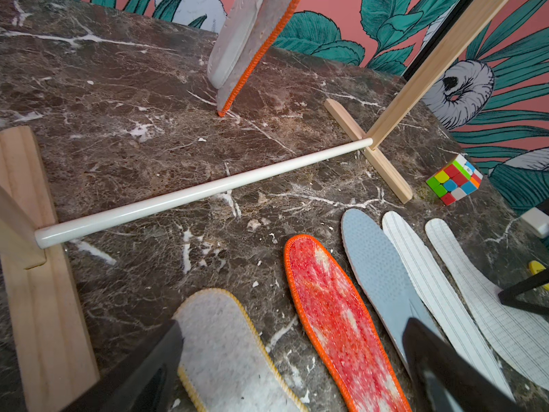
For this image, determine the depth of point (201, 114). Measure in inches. 12.3 inches
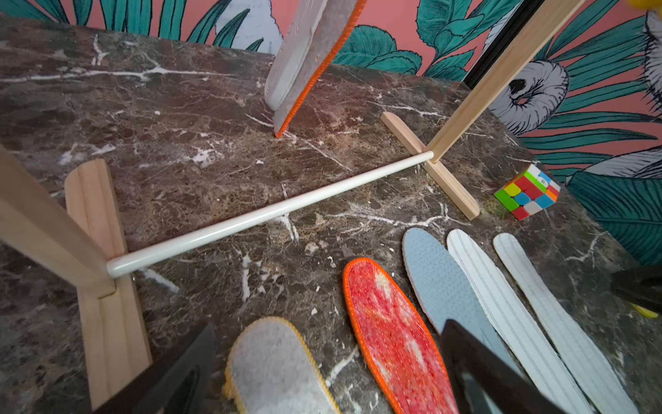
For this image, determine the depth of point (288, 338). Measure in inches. 7.4 inches
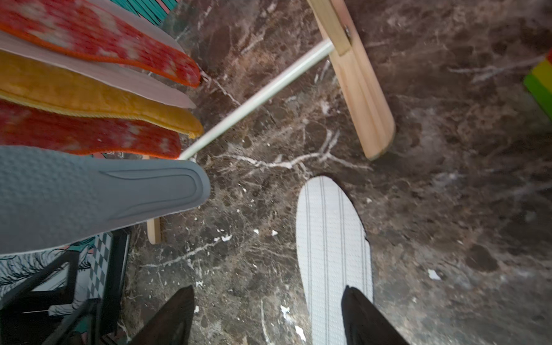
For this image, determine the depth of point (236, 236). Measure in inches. 11.3 inches
